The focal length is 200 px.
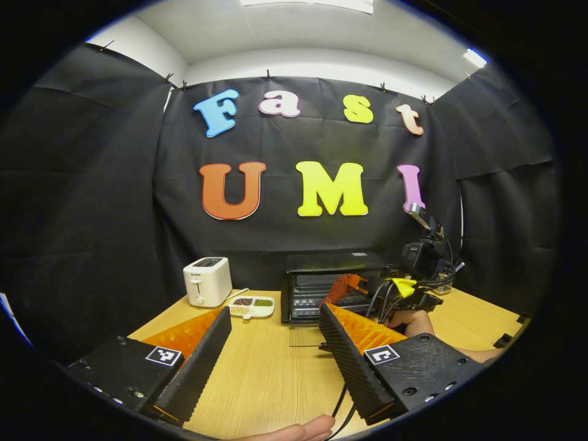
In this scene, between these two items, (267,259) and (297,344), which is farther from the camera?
(267,259)

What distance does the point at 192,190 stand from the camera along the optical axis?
33.32 inches

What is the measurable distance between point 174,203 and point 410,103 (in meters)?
1.71

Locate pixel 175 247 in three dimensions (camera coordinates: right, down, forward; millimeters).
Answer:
(-589, 154, 840)

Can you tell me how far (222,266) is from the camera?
65.8 centimetres

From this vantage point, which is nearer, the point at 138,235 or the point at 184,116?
the point at 138,235

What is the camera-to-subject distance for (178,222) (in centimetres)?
82.9

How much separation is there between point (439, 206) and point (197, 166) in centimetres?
141.7

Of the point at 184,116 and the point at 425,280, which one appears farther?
the point at 184,116

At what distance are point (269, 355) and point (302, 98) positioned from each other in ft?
4.27

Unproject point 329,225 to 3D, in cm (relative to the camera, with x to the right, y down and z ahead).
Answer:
(17.1, 2.8, 92.0)

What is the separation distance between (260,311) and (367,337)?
558 mm

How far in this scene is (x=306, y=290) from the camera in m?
0.66

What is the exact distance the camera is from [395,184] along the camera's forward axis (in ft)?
3.16

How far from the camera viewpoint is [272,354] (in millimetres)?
353

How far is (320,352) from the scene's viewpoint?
362mm

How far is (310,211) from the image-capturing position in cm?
92.0
